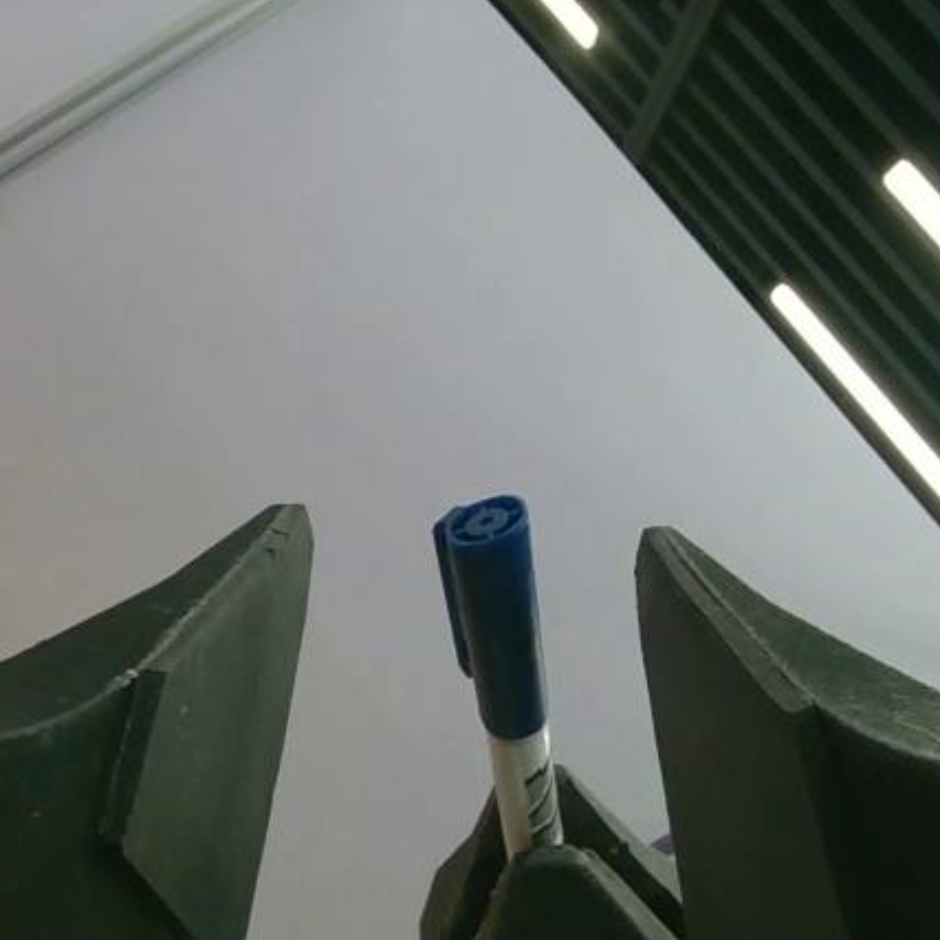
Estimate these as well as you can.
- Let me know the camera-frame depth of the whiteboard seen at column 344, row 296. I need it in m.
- 0.893 m
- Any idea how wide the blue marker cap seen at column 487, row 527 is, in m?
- 0.011 m
